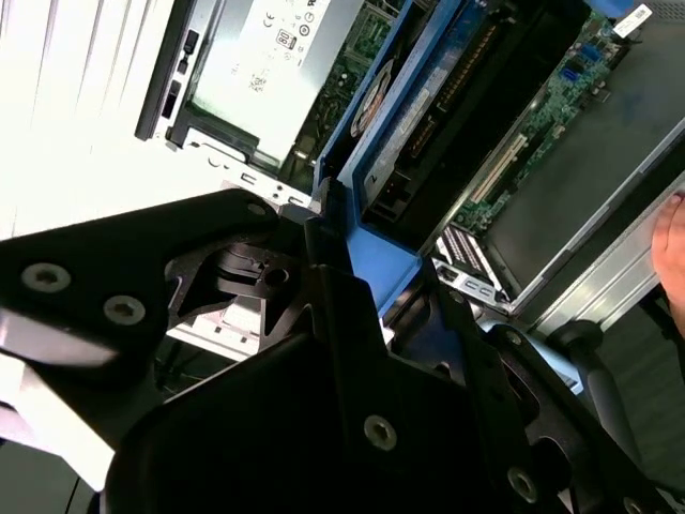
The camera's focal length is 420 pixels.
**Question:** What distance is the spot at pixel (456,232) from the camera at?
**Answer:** Maybe 48.0 cm.

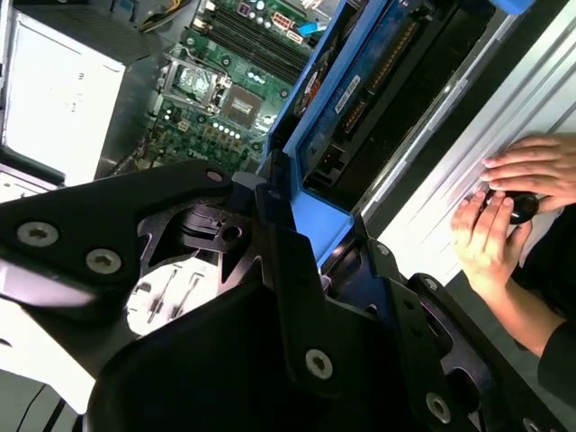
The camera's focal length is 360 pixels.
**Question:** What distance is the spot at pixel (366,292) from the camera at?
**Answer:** Maybe 11.1 cm.

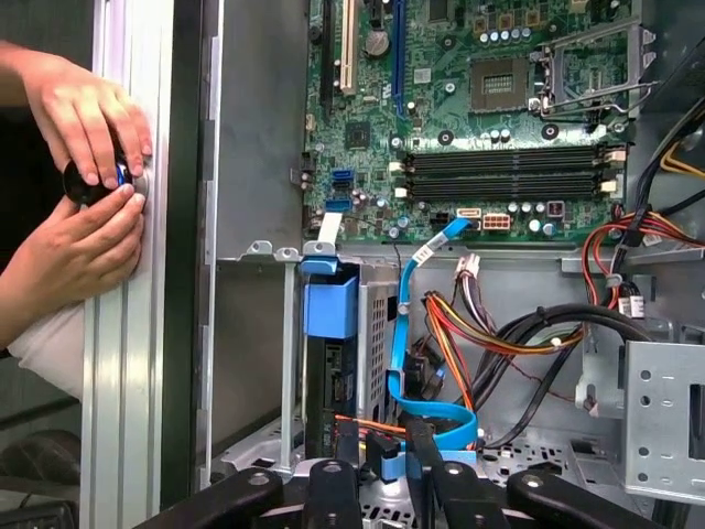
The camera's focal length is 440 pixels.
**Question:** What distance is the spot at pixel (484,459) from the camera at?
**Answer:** Maybe 30.3 cm.

